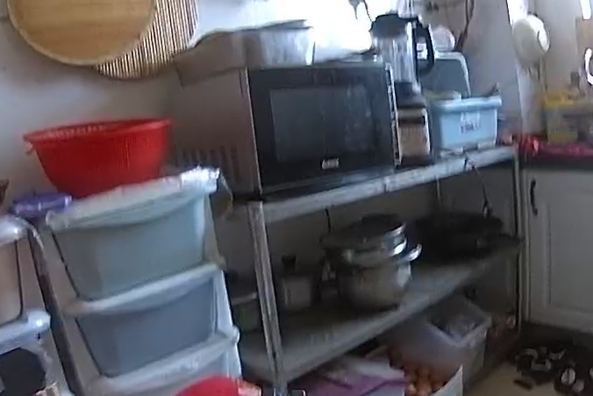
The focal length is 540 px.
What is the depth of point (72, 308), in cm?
90.9
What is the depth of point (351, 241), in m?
1.386
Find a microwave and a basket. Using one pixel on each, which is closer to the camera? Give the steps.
Microwave: pixel (283, 130), depth ≈ 108.3 cm
Basket: pixel (108, 154), depth ≈ 91.2 cm
Depths: 91.2 < 108.3
Closer: basket
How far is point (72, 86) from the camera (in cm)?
112.6
